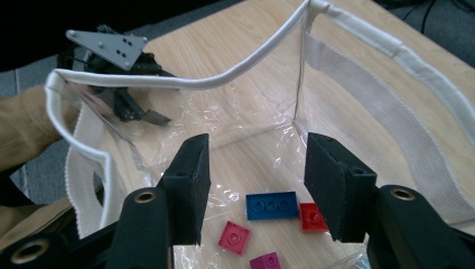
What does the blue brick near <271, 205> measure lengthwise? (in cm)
6.3 cm
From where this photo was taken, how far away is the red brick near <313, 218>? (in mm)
289 mm
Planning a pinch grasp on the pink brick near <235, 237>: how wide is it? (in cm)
3.2 cm
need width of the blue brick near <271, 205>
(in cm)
3.1 cm
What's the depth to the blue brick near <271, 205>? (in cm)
30.7 cm
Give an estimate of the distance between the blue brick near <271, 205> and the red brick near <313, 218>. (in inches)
2.0 in
